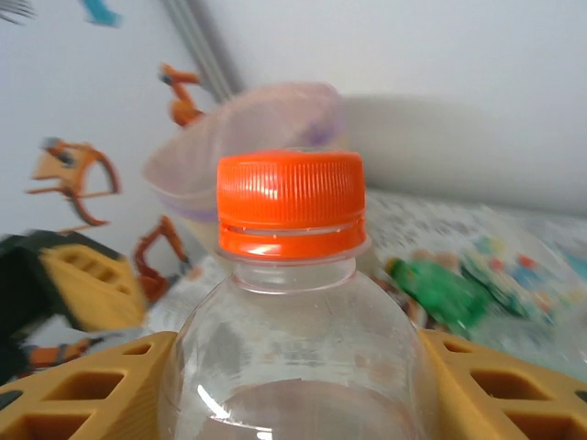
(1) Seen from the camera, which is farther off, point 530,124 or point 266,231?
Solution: Point 530,124
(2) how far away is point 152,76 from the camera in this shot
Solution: 0.743 meters
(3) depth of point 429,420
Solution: 0.072 meters
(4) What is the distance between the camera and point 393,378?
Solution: 0.070 meters
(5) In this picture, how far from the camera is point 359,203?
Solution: 0.078 meters
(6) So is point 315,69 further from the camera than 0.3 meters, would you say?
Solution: Yes
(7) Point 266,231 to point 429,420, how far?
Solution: 0.050 meters
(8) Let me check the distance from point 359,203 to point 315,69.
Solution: 0.685 meters
